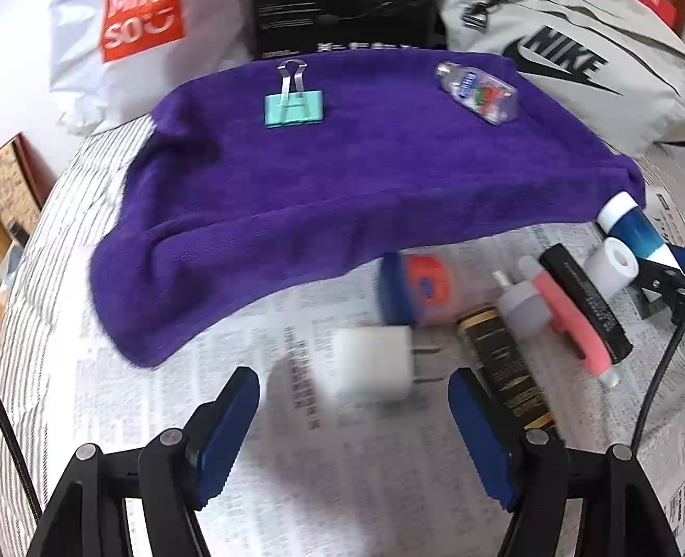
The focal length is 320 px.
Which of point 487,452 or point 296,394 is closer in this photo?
point 487,452

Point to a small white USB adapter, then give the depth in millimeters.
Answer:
(521, 307), 128 millimeters

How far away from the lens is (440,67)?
24.8 cm

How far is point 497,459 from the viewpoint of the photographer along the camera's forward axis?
0.064m

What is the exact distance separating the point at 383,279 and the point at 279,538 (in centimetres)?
11.9

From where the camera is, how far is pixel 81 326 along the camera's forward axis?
0.141 meters

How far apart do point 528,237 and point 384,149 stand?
112 millimetres

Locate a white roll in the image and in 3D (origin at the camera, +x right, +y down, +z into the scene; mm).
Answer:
(612,262), at (147, -10, 130)

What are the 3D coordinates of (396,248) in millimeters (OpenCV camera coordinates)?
(27, -15, 160)

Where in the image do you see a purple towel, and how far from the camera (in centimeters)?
(359, 178), 19.1 centimeters

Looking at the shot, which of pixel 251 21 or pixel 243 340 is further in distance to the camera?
pixel 251 21

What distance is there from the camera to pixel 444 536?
9.0 centimetres

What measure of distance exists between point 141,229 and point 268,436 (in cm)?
10.7

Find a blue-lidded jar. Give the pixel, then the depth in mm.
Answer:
(415,290), 132 mm

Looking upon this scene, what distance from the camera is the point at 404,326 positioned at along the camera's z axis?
132mm

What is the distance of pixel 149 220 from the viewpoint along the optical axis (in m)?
0.132

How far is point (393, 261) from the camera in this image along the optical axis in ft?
0.455

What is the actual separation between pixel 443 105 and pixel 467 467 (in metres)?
0.275

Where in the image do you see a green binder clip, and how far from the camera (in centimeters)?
(293, 106), 21.9 centimeters

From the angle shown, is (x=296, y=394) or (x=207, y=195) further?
(x=207, y=195)

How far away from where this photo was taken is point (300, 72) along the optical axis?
0.208 metres

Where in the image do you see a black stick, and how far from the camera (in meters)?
(587,303), 0.137 meters

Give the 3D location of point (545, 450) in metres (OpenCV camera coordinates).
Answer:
(0.050, 0.042, 0.059)
